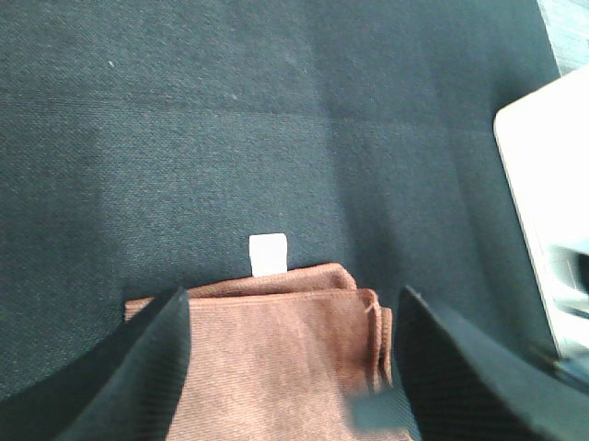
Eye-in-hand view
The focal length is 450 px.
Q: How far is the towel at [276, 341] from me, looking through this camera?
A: Roughly 28.2 centimeters from the viewpoint.
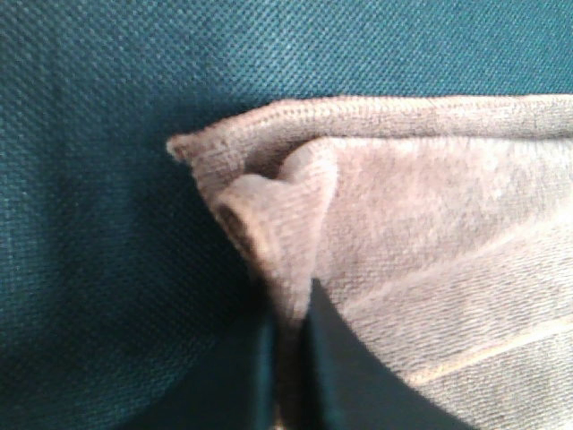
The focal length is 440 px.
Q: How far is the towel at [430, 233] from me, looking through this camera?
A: Roughly 13.7 centimeters from the viewpoint.
